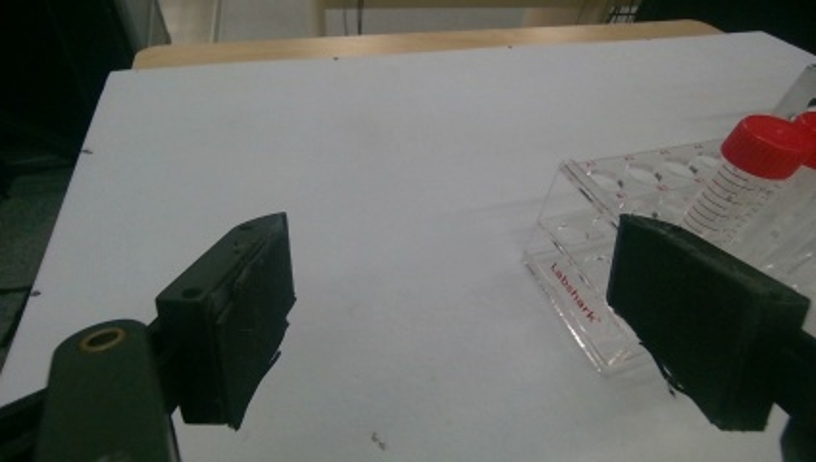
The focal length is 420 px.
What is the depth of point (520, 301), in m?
0.234
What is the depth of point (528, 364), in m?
0.207
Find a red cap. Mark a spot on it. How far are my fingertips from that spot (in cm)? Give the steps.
Where the fingertips would meet: pixel (444, 238), depth ≈ 11.2 cm
Red cap: pixel (768, 145), depth ≈ 12.4 cm
Forward = object depth - fingertip depth = 12.4 - 11.2 = 1.2 cm
Right of the fingertips ≈ 9.8 cm
Down from the fingertips ≈ -2.8 cm
Distance = sqrt(forward^2 + right^2 + down^2) = sqrt(1.2^2 + 9.8^2 + (-2.8)^2) = 10.3 cm
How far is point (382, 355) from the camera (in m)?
0.205
